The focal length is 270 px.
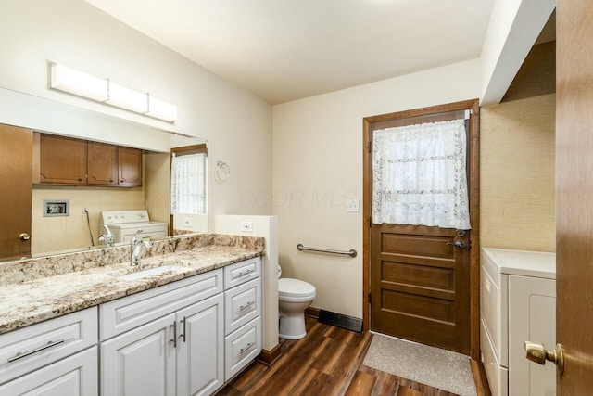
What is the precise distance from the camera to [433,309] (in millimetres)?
2348

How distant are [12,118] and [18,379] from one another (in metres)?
1.19

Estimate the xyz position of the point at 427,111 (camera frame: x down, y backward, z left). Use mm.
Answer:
(-746, -2342, -1136)

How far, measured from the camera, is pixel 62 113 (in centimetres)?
151

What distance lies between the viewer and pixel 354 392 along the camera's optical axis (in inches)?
70.6

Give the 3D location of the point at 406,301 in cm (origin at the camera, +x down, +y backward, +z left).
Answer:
(94, -246, -100)

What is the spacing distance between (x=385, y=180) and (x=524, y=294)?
1.31m

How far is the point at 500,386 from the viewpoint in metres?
1.52

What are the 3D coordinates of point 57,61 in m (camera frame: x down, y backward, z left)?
(-0.75, -1.49, 1.32)

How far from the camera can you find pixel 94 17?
163 cm

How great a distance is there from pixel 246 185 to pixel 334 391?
1902 millimetres

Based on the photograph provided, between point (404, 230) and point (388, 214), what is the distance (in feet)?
0.64

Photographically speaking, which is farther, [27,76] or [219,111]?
[219,111]

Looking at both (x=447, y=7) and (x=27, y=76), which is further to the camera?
(x=447, y=7)

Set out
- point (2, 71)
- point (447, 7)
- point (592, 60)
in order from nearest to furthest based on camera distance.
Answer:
point (592, 60), point (2, 71), point (447, 7)

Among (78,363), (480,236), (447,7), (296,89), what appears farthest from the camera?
(296,89)

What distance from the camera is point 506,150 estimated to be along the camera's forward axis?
2.04 meters

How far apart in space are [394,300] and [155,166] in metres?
2.34

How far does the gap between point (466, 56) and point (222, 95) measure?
2085mm

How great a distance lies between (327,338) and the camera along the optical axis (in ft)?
8.12

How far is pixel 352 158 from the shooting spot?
270cm

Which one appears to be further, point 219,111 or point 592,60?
point 219,111

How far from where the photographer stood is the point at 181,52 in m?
2.11
